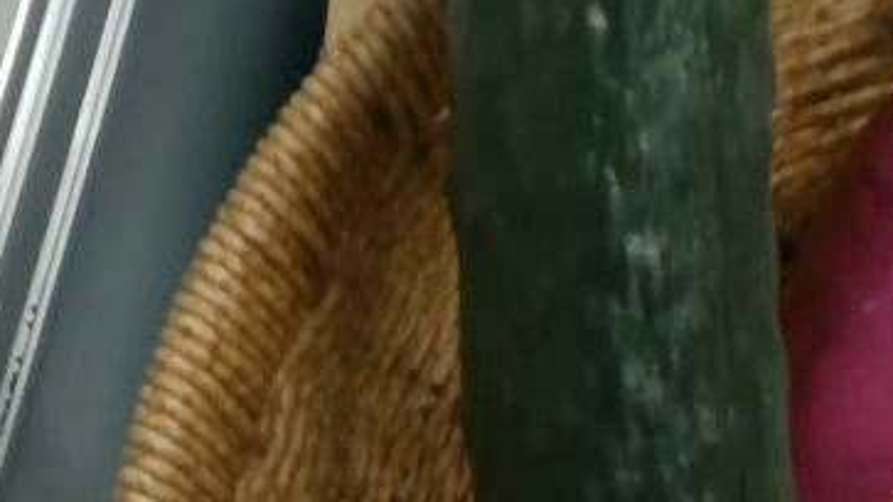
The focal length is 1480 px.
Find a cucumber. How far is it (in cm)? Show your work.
Pixel: (611, 47)
Edge pixels: (462, 307), (776, 297)
Size in the image = sqrt((776 - 462)^2 + (307 - 297)^2) = 314 px
Real size ≈ 3.0 cm
Distance from the camera = focal length * real size / size in the image = 1480 * 3.0 / 314 = 14.1 cm
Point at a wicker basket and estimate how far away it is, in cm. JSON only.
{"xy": [293, 495], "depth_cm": 22.1}
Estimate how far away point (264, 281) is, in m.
0.21
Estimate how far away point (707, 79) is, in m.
0.13
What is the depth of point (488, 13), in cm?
13.5
